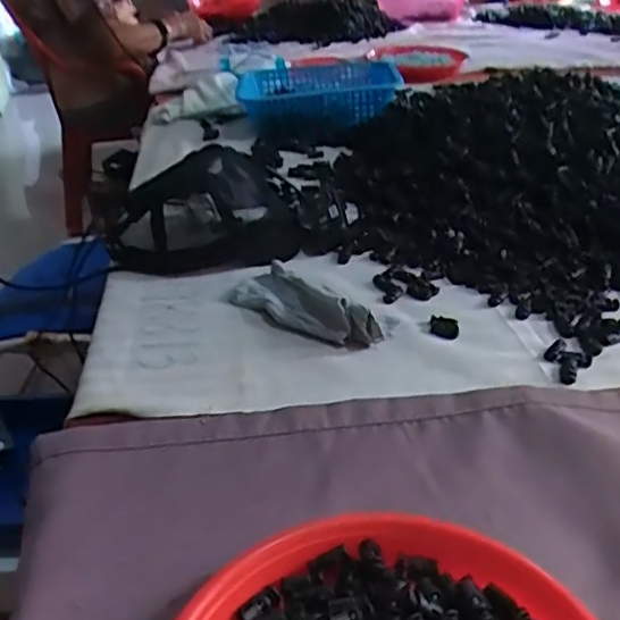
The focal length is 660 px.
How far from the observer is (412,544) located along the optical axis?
430 millimetres

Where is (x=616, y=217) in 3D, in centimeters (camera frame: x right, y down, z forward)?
(36.3, -11.0, 78.3)

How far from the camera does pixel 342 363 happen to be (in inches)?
24.56

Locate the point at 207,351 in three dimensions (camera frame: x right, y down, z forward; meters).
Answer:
(-0.101, 0.041, 0.652)

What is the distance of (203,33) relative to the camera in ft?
6.257

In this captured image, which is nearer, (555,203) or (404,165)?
(555,203)

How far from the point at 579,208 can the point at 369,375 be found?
381mm

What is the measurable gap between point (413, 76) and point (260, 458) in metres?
1.220

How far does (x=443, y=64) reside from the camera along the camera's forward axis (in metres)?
1.590

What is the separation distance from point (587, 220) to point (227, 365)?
46.7 centimetres

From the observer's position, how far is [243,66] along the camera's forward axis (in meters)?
1.470

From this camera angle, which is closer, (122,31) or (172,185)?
(172,185)

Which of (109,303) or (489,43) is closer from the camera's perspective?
(109,303)

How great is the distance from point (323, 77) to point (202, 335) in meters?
0.841

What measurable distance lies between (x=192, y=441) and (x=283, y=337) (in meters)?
0.164

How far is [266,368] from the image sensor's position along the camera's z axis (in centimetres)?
61.5

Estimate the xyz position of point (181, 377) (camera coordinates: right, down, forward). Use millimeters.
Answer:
(-120, 63, 614)

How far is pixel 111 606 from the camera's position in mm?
414

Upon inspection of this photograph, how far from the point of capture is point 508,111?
3.029 feet

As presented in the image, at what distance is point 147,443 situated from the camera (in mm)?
536

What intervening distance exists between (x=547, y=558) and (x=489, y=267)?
38.2 centimetres

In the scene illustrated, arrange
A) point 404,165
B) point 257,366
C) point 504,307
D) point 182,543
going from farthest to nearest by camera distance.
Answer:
point 404,165, point 504,307, point 257,366, point 182,543

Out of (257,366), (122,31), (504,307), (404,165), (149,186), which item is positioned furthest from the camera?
(122,31)
